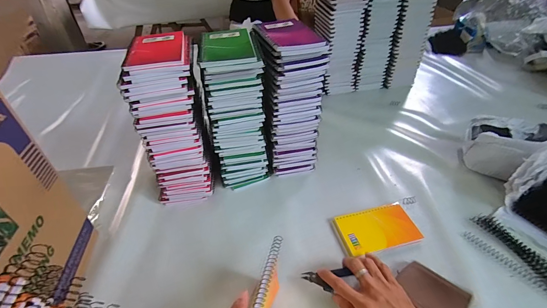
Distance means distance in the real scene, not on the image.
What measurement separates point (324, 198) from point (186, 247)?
0.276 meters

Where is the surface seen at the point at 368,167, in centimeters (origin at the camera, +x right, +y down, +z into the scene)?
(21.3, 3.0, 62.6)

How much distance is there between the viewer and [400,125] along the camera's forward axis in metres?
0.745

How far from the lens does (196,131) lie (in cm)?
47.7

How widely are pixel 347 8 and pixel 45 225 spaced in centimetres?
75.3

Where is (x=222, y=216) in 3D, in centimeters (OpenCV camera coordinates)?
(-9.5, 11.5, 52.2)

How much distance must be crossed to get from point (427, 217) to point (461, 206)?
0.087 meters

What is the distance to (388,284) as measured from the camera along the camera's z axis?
0.375 m

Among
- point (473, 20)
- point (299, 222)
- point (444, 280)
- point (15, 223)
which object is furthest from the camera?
point (473, 20)

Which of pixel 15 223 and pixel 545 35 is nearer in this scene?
pixel 15 223

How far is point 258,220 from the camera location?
20.34 inches

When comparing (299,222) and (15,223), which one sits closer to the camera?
(15,223)

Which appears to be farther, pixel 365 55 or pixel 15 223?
pixel 365 55

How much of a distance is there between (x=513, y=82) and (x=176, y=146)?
1.048 metres

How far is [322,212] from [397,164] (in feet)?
0.727

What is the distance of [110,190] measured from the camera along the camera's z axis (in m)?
0.577

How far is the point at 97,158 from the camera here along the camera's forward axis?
66.9 centimetres

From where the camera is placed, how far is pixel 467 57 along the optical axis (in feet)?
3.523

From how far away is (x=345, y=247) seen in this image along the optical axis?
46.9 centimetres

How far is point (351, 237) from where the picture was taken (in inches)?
18.77

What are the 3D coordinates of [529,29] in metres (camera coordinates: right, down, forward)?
(0.780, -0.378, 0.849)

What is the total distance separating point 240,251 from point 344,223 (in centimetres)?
18.8

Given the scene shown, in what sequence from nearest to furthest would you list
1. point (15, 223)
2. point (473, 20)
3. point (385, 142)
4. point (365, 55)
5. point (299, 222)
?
point (15, 223), point (299, 222), point (385, 142), point (365, 55), point (473, 20)
